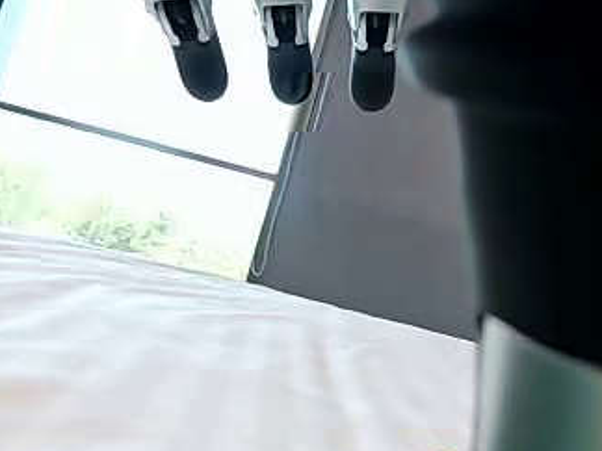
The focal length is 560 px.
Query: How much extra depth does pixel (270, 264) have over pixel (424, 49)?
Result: Estimated 1.91 meters.
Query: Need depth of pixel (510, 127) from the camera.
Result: I'd estimate 0.06 meters.
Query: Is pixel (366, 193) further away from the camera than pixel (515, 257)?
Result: yes
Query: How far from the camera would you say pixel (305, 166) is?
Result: The camera is 1.99 meters from pixel (305, 166).
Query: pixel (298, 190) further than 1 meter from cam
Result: yes
